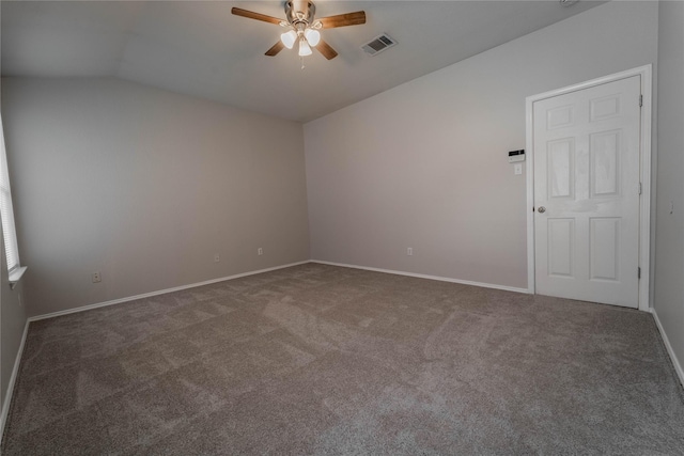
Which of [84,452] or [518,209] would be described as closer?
[84,452]

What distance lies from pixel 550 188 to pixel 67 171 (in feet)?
18.0

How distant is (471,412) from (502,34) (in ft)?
11.6

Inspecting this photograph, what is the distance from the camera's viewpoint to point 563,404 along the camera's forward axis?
1.52 meters

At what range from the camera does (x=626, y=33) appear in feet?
8.46

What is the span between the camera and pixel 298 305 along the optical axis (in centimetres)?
327

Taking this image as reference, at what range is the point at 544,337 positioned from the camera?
2.24 m

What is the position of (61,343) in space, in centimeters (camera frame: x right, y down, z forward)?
(-250, 103, 260)

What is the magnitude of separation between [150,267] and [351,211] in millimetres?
3152

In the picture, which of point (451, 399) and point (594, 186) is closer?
point (451, 399)

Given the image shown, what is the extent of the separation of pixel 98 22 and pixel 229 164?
2.33 meters

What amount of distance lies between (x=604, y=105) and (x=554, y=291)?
188cm

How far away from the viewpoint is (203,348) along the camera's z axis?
2348mm

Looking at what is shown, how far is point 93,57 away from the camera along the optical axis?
10.2 ft

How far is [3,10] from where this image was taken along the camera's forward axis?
2.24 metres

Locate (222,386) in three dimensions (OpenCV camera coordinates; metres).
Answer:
(-0.75, 0.99, 1.82)

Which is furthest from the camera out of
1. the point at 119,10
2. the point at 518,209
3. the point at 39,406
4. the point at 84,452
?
the point at 518,209

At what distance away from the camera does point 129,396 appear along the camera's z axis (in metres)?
1.76

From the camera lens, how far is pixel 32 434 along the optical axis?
1.49 meters

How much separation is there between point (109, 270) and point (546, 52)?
221 inches

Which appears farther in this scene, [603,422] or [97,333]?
[97,333]

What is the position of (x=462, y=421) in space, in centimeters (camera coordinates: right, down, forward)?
(59, 95, 143)

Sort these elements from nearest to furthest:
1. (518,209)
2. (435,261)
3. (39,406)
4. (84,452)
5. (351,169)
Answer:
1. (84,452)
2. (39,406)
3. (518,209)
4. (435,261)
5. (351,169)
